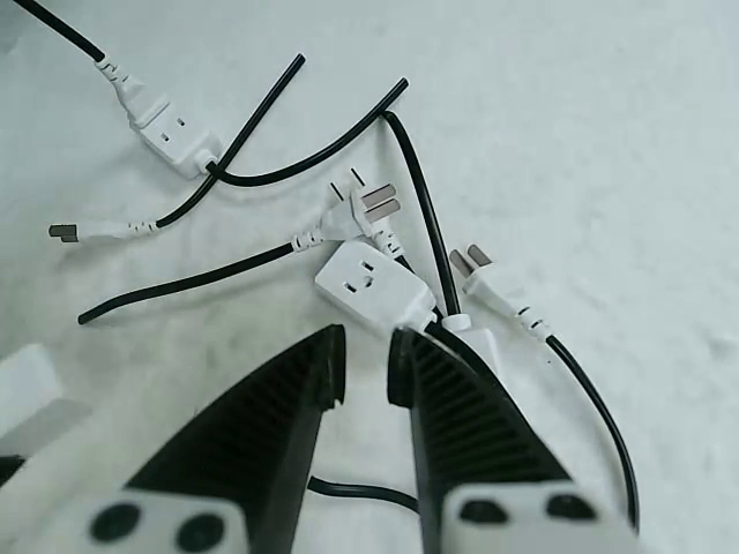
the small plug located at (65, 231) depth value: 274 millimetres
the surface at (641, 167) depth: 237 millimetres
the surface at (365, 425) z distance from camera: 226 millimetres
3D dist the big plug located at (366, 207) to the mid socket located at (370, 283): 38 millimetres
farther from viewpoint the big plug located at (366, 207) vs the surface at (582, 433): the big plug located at (366, 207)
